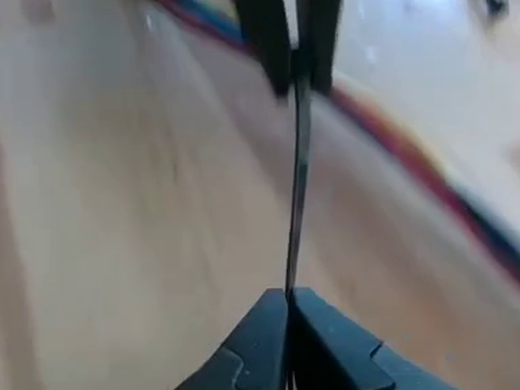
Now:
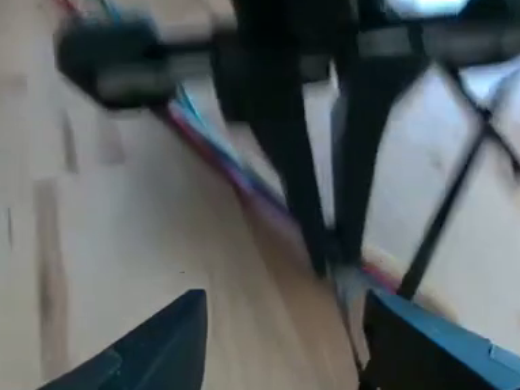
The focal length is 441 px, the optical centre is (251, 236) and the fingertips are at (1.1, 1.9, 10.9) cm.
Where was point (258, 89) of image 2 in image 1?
out of view
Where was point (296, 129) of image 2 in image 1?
out of view
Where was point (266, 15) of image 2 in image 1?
out of view
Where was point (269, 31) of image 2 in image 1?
out of view
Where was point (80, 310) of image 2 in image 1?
[17, 168]
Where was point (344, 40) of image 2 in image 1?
out of view
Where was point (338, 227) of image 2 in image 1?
[305, 45]
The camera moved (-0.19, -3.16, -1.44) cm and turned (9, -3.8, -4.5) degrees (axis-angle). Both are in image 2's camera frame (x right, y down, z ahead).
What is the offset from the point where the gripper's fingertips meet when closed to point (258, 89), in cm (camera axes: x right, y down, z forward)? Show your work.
Same point in image 1: out of view, so can't triangulate
Depth ≈ 14.8 cm
Right of the camera = (x − centre x) × depth ÷ focal length = (258 − 251) × 14.8 ÷ 441 = 0.2 cm
Down from the camera = (y − centre y) × depth ÷ focal length = (89 − 236) × 14.8 ÷ 441 = -4.9 cm
Offset = (right, down, depth) − fingertips = (0.2, -4.9, 14.8) − (1.1, 1.9, 10.9) = (-0.9, -6.8, 3.9) cm
Would closing now pinch that exact spot? no
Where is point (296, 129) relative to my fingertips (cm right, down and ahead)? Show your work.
Same point in image 1: out of view, so can't triangulate
Depth ≈ 15.4 cm
Right of the camera = (x − centre x) × depth ÷ focal length = (296 − 251) × 15.4 ÷ 441 = 1.6 cm
Down from the camera = (y − centre y) × depth ÷ focal length = (129 − 236) × 15.4 ÷ 441 = -3.7 cm
Offset = (right, down, depth) − fingertips = (1.6, -3.7, 15.4) − (1.1, 1.9, 10.9) = (0.5, -5.6, 4.5) cm
Would closing now pinch that exact spot? no
